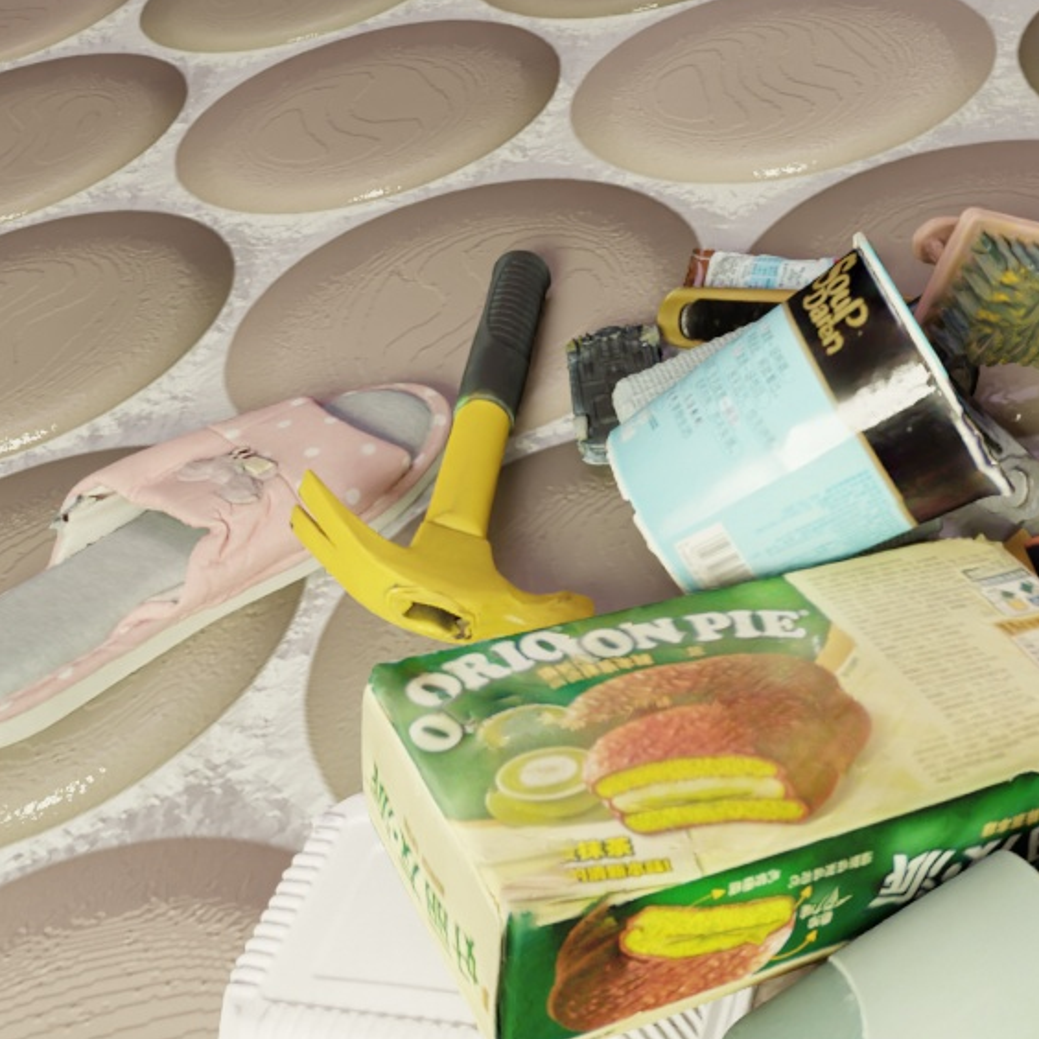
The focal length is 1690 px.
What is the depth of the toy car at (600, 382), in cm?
81.0
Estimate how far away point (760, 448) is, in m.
0.67
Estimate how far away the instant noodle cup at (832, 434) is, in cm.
61.4
